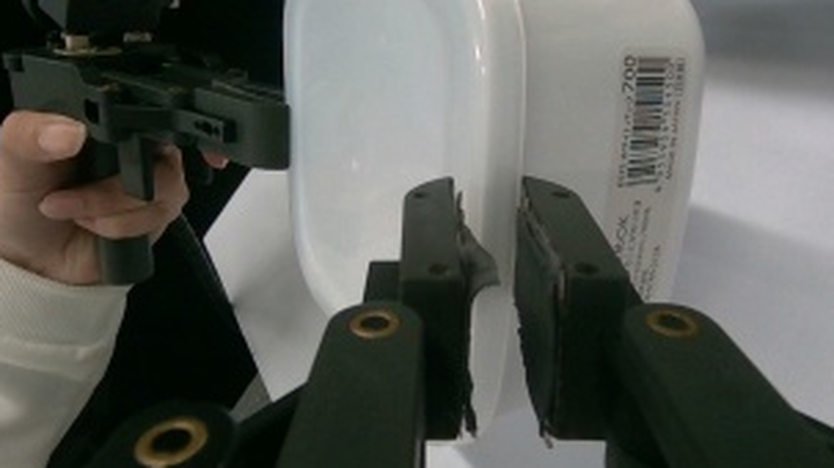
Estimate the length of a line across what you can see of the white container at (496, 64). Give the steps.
True size ≈ 12.9 cm
Opposite edges: (292, 152), (687, 193)
Size in the image = √((687 − 292)² + (193 − 152)²) = 397 px
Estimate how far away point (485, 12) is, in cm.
10.6
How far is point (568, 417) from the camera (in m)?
0.080
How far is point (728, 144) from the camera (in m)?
0.212
